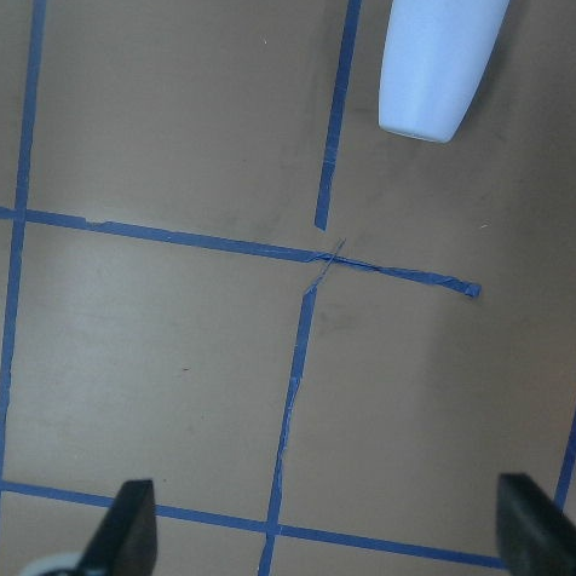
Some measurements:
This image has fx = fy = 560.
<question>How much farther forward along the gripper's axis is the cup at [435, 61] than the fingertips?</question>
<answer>23.5 cm</answer>
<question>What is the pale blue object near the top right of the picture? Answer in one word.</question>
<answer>Cup</answer>
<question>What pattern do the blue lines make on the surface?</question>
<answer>a grid</answer>
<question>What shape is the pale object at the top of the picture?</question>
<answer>It is a tapered cylinder, narrower at its lower end in the picture.</answer>
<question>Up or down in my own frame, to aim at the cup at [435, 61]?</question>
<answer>Up</answer>
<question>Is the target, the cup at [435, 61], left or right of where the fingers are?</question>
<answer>Right</answer>
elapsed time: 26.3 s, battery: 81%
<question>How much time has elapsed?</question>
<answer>The elapsed time is 26.3 s.</answer>
